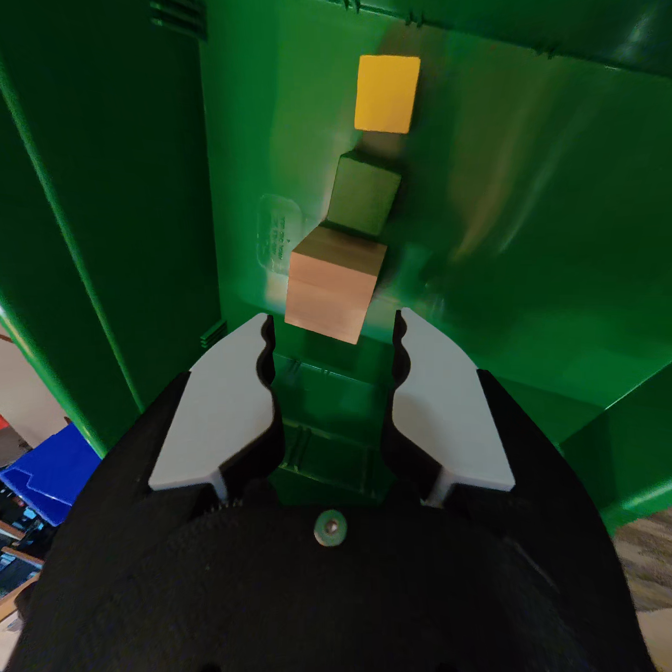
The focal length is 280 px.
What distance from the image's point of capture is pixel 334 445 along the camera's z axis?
0.580 ft

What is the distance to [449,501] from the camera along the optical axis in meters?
0.06

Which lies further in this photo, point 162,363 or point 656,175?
point 162,363

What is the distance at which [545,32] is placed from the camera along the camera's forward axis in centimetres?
9.3

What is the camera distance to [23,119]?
0.08 meters

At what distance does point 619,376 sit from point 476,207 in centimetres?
13.2

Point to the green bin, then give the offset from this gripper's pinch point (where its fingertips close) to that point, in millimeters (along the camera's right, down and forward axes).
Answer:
(509, 181), offset (74, -56, -24)

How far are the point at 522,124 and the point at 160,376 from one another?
21.3 cm

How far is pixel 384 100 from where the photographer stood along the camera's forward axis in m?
0.10

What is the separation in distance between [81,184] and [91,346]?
0.209 ft

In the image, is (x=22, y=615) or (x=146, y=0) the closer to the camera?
(x=146, y=0)

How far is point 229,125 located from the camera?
13.2 cm

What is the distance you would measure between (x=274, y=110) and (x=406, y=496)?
154mm

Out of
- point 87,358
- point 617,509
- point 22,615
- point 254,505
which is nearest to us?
point 254,505

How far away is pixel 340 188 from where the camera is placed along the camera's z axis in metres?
0.11

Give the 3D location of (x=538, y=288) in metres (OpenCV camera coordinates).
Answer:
(0.102, -0.024, 0.143)

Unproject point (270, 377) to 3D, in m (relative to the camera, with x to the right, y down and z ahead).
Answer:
(-0.025, 0.016, 0.108)

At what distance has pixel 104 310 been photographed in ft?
0.39
